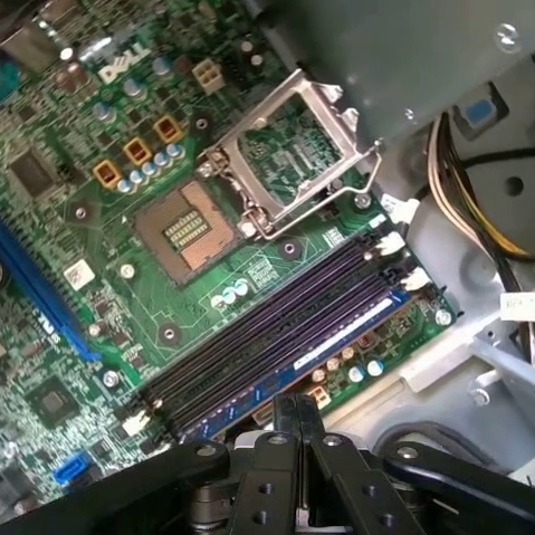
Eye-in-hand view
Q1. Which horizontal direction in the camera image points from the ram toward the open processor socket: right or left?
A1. left

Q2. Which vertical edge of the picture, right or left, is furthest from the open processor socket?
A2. right

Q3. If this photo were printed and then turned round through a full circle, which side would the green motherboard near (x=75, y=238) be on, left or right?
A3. left

